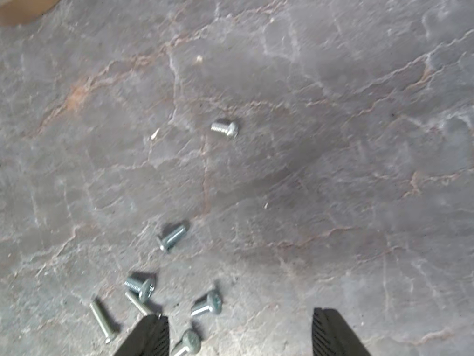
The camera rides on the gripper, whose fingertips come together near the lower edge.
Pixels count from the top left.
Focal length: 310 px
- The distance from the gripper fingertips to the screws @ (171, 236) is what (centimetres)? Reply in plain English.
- The distance from the fingertips to the screws @ (171, 236) is 8.3 centimetres.
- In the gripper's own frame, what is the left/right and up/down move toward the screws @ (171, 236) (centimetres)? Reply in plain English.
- In the gripper's own frame, pointing the fingers straight at the screws @ (171, 236) calls for a shift of 3.8 centimetres to the left and 2.2 centimetres down.
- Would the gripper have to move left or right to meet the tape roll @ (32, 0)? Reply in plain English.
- The side of the gripper that the tape roll @ (32, 0) is on is the left.
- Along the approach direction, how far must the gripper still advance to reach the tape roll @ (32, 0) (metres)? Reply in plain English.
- Measured along the approach axis, the fingertips are short of the tape roll @ (32, 0) by 0.143 metres.
